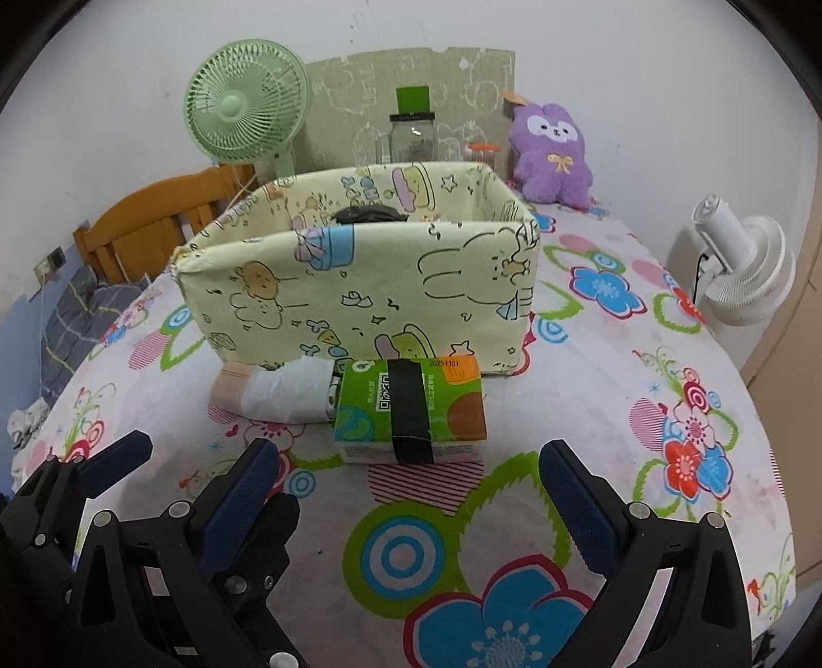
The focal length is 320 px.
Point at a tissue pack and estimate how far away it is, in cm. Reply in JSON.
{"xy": [400, 411], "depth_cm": 14.8}
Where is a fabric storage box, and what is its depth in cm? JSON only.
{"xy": [278, 283], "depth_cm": 14.3}
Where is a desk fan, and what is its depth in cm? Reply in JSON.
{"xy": [244, 114], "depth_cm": 30.5}
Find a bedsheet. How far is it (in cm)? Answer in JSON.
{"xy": [432, 567], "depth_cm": 11.3}
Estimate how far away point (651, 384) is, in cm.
16.9
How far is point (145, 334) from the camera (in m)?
0.256
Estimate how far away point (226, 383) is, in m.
0.174
